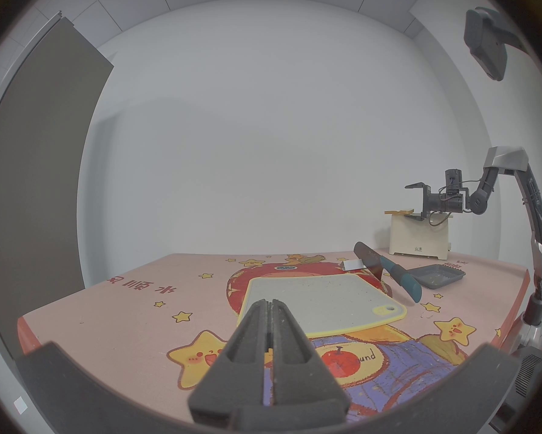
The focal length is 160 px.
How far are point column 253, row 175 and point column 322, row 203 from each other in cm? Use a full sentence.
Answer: Point column 322, row 203 lies at a distance from point column 253, row 175 of about 29.9 cm.
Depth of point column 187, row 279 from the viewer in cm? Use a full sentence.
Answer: Point column 187, row 279 lies at roughly 33.0 cm from the camera.
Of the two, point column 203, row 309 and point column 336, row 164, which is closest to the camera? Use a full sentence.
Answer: Checking point column 203, row 309 against point column 336, row 164, the one with less depth is point column 203, row 309.
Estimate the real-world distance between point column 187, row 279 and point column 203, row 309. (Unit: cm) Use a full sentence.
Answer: The Euclidean distance from point column 187, row 279 to point column 203, row 309 measures 14.8 cm.
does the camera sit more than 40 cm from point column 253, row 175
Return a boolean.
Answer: True
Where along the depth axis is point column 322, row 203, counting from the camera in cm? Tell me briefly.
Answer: The scene depth at point column 322, row 203 is 63.1 cm.
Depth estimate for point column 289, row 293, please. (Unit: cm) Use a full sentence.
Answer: From the lens, point column 289, row 293 is about 27.6 cm away.
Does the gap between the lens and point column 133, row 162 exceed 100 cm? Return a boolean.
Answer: False
